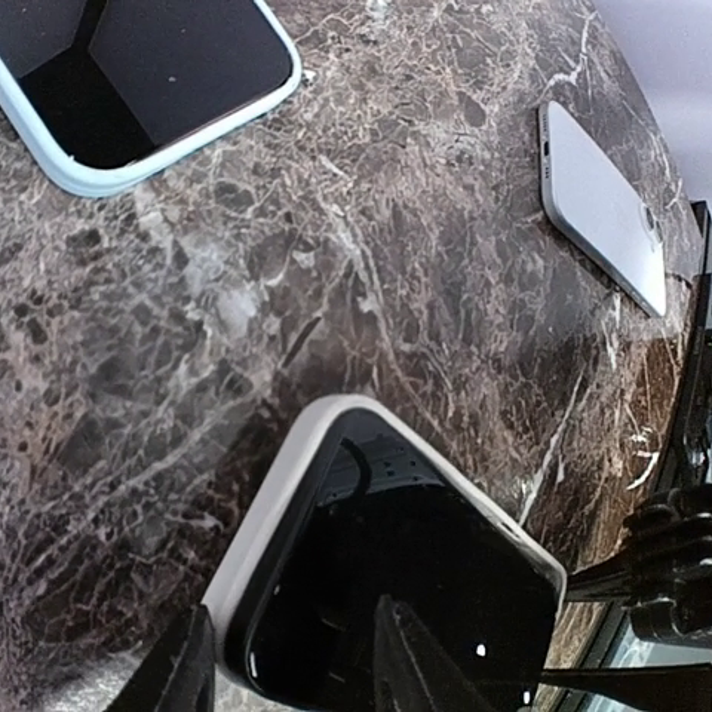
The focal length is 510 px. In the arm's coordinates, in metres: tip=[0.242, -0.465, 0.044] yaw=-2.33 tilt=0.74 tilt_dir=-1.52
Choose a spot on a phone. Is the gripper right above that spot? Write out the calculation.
Phone: at (591, 203)
Where the gripper would land: (276, 614)
Gap right in the picture: about 0.183 m
Gap up in the picture: about 0.137 m
Picture right, in the arm's axes = (cos(yaw), sin(yaw)) = (cos(-2.33), sin(-2.33)) = (-0.688, -0.725)
Picture up, in the arm's axes = (-sin(yaw), cos(yaw)) = (0.725, -0.688)
Move = gap right * picture right + gap up * picture up = 0.183 * (-0.688, -0.725) + 0.137 * (0.725, -0.688) = (-0.027, -0.227) m
Goal = tip + move = (0.242, -0.465) + (-0.027, -0.227) = (0.215, -0.692) m
Distance to move = sqrt((-0.027)^2 + (-0.227)^2) = 0.229 m
Lined up (within 0.02 m)? 0.229 >= 0.02, so no
